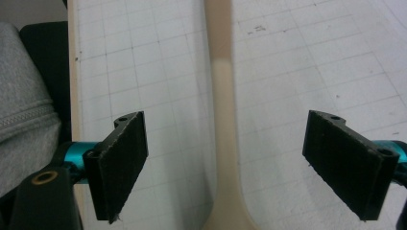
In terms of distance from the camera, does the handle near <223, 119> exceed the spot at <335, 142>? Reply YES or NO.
YES.
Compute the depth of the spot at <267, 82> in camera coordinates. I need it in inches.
Around 6.4 inches.
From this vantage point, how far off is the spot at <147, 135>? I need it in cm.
Around 15.6 centimeters.
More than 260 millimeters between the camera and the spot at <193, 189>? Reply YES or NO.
NO.
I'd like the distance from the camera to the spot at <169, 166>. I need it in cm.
Around 14.9 centimeters.
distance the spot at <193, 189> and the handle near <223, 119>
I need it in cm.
Around 5.4 centimeters.
